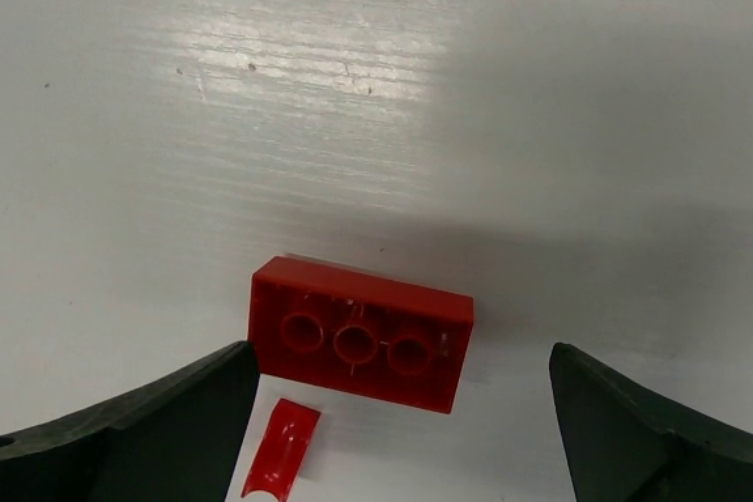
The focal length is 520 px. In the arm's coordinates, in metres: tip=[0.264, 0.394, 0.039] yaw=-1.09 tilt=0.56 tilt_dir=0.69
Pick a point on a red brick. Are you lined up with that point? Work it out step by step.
Red brick: at (361, 334)
Going straight down, the gripper lands at: (401, 356)
Gap right in the image ~ -0.012 m
Gap up in the image ~ 0.005 m
Image right, in the arm's axes = (cos(yaw), sin(yaw)) = (cos(-1.09), sin(-1.09)) = (0.462, -0.887)
Image up, in the arm's axes = (-sin(yaw), cos(yaw)) = (0.887, 0.462)
Move = gap right * image right + gap up * image up = -0.012 * (0.462, -0.887) + 0.005 * (0.887, 0.462) = (-0.001, 0.013) m
Goal = tip + move = (0.264, 0.394) + (-0.001, 0.013) = (0.263, 0.407) m
Length of the move = sqrt((-0.001)**2 + 0.013**2) = 0.013 m
Lined up (within 0.02 m)? 0.013 < 0.02, so yes
